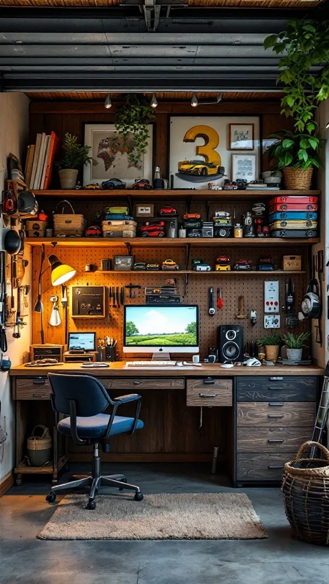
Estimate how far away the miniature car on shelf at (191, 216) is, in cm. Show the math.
Edges: (182, 216), (201, 216)
Physical size ≈ 15.1 cm
Size in pixels = 201 - 182 = 19 px
Focal length ≈ 570 px
Depth = focal length * physical size / size in pixels = 570 * 15.1 / 19 = 453.0 cm
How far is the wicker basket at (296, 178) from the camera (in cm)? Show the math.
Edges: (283, 176), (312, 176)
Physical size ≈ 23.8 cm
Size in pixels = 312 - 283 = 29 px
Depth = focal length * physical size / size in pixels = 570 * 23.8 / 29 = 467.8 cm
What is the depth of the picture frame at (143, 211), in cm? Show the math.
Edges: (134, 210), (154, 210)
Physical size ≈ 16.4 cm
Size in pixels = 154 - 134 = 20 px
Depth = focal length * physical size / size in pixels = 570 * 16.4 / 20 = 467.4 cm
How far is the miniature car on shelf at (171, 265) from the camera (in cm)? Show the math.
Edges: (161, 265), (179, 266)
Physical size ≈ 15.2 cm
Size in pixels = sqrt((179 - 161)^2 + (266 - 265)^2) = 18 px
Depth = focal length * physical size / size in pixels = 570 * 15.2 / 18 = 481.3 cm
